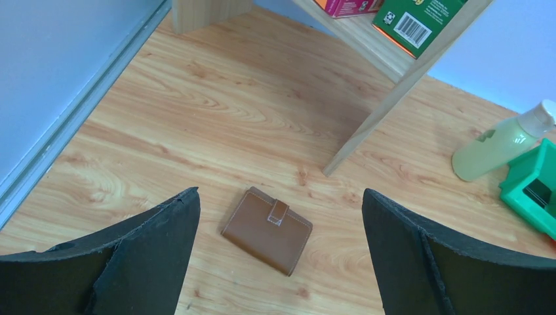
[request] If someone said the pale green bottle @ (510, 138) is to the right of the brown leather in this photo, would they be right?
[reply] yes
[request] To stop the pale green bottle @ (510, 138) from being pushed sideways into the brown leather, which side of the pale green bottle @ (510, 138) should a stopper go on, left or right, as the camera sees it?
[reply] left
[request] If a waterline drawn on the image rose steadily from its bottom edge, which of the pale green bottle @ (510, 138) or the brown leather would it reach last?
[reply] the pale green bottle
